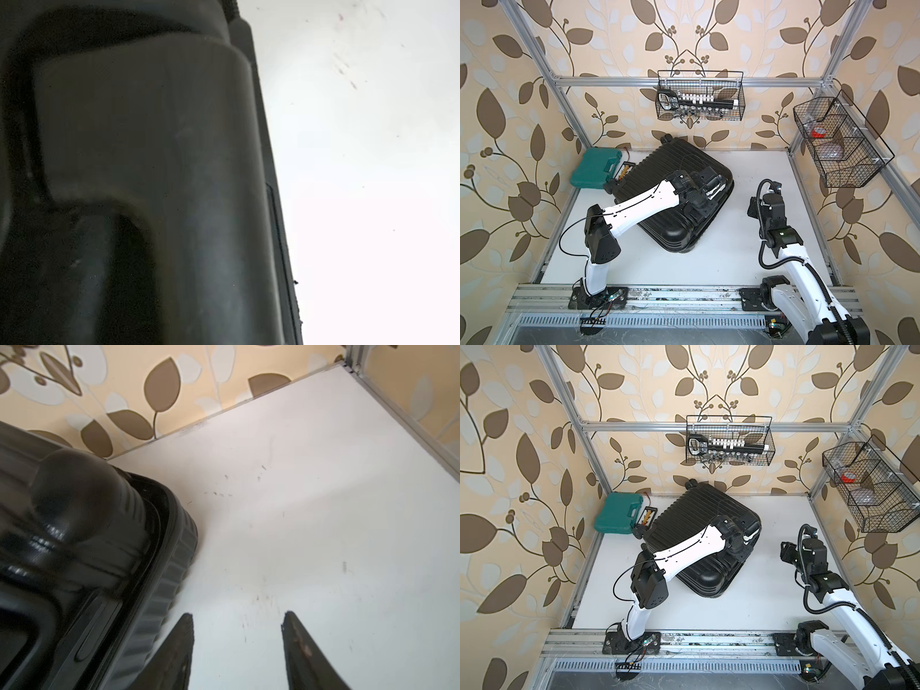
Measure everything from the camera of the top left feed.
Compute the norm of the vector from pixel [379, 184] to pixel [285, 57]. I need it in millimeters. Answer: approximately 109 mm
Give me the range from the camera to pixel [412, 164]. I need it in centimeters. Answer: approximately 25.5 cm
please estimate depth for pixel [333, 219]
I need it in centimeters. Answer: approximately 25.2 cm
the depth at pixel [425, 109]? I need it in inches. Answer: approximately 10.1 in
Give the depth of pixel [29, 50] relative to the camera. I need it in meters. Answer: approximately 0.067 m
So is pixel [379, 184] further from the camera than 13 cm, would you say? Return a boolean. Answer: true
